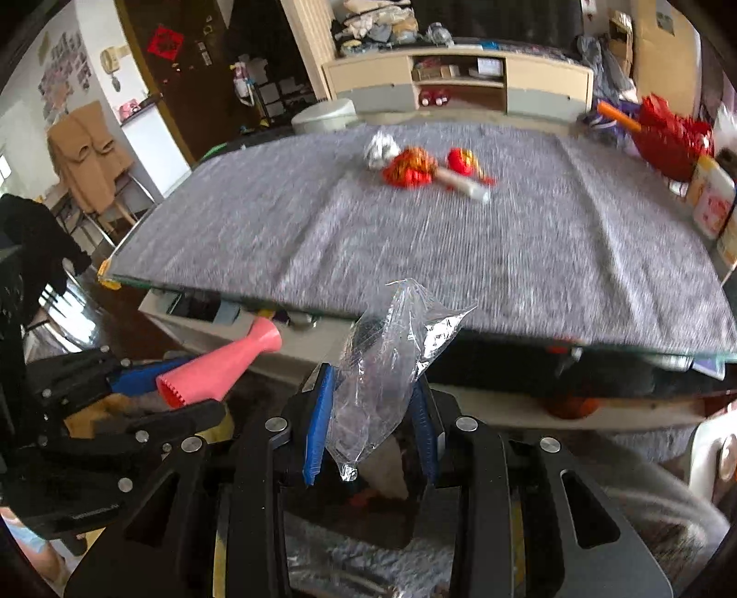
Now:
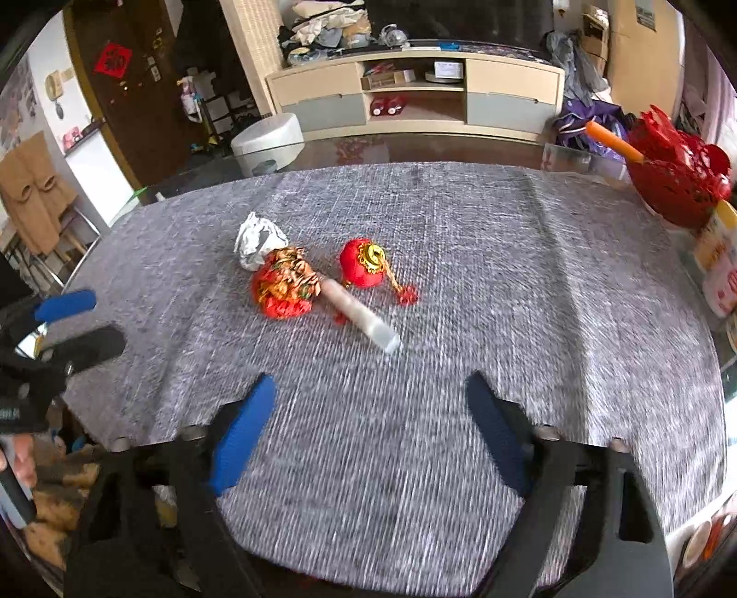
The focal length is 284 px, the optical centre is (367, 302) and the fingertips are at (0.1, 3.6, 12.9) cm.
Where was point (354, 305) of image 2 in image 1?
[459, 179]
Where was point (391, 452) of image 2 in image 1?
[496, 244]
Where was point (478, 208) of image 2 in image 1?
[524, 150]
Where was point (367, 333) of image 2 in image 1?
[469, 193]
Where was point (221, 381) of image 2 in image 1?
[364, 220]
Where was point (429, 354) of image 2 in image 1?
[508, 205]
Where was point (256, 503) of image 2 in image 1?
[406, 277]
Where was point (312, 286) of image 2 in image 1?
[433, 168]
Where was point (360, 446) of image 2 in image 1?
[476, 243]
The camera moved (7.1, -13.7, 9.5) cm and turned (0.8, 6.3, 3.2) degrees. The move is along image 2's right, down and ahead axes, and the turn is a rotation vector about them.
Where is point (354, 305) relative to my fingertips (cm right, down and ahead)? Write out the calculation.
Match in image 1: (459, 179)
Lens distortion: too large to triangulate
Estimated depth: about 19.2 cm
Right of the camera = (x - centre x) * depth / focal length = (354 - 367) * 19.2 / 284 = -0.9 cm
Down from the camera = (y - centre y) * depth / focal length = (305 - 302) * 19.2 / 284 = 0.2 cm
From the fingertips = (right, down, depth) - fingertips = (-0.9, 0.2, 19.2) - (0.1, 3.6, 12.9) = (-1.0, -3.4, 6.3) cm
Is that point where the fingertips would close? no
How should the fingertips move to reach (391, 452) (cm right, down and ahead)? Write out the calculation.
Match in image 1: (496, 244)
Lens distortion: too large to triangulate
Estimated depth: about 14.3 cm
Right of the camera: about 1.3 cm
Down from the camera: about 8.4 cm
From the fingertips = (right, down, depth) - fingertips = (1.3, 8.4, 14.3) - (0.1, 3.6, 12.9) = (1.2, 4.8, 1.4) cm
Is that point where the fingertips would close? no
